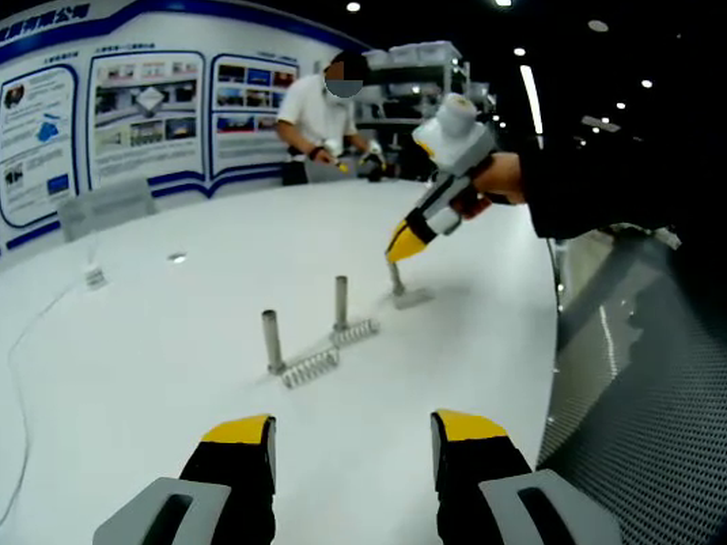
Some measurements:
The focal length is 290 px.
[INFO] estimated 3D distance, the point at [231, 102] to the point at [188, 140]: 0.51 m.
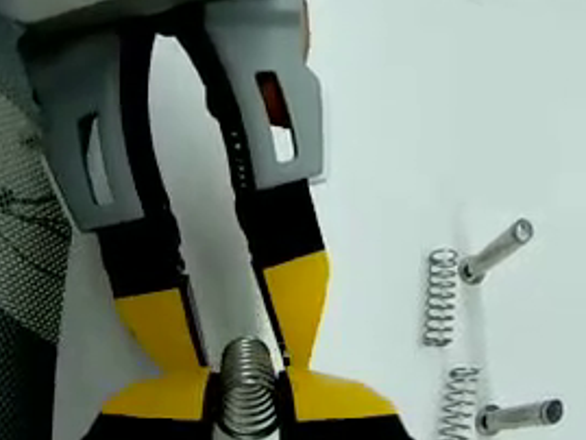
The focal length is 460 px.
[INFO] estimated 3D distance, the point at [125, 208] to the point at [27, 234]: 0.15 m.
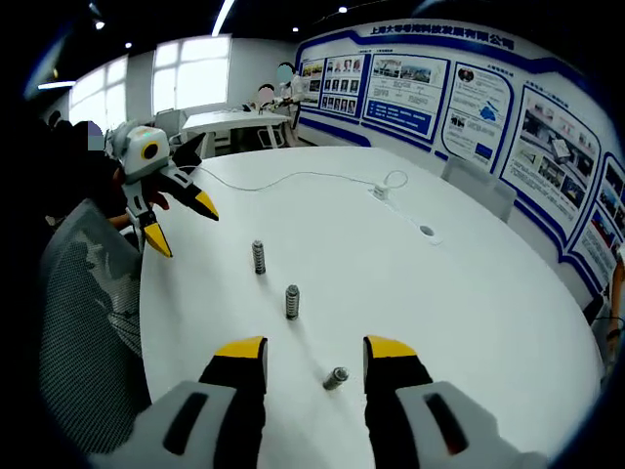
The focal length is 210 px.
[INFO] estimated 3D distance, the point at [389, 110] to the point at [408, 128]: 0.39 m.
